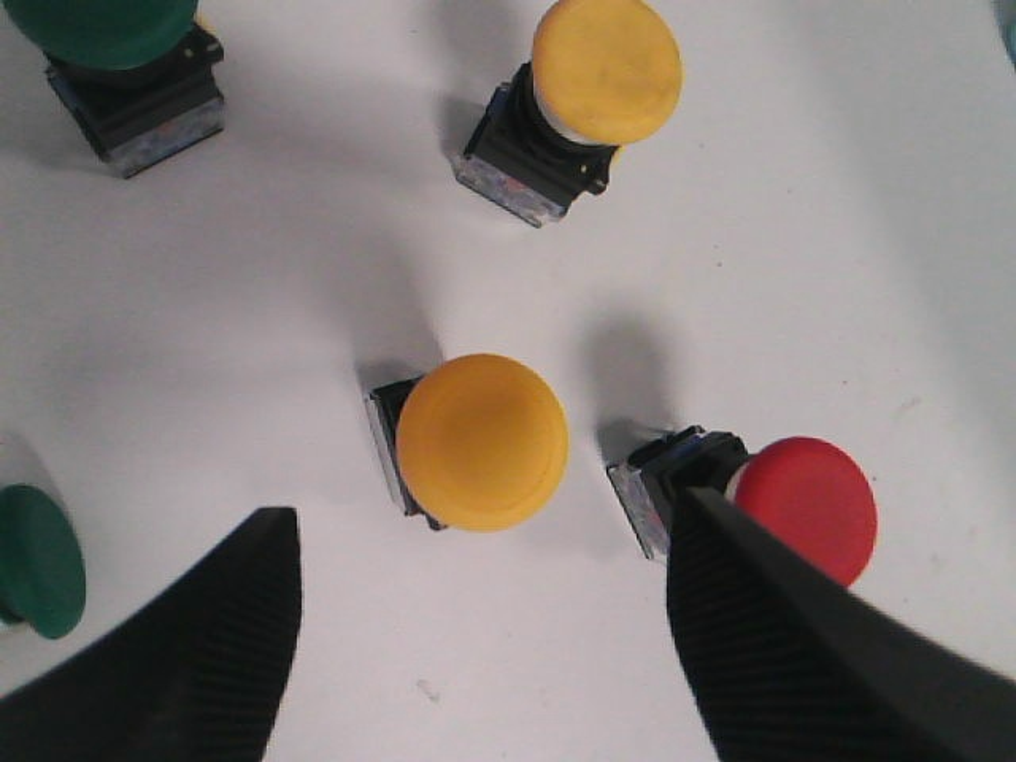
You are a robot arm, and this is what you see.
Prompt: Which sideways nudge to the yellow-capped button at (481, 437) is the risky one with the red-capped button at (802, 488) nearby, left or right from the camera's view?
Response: Right.

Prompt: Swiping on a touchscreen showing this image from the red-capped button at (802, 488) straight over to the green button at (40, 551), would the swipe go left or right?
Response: Left.

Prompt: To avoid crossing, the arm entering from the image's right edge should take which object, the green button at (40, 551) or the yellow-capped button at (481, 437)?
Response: The yellow-capped button.

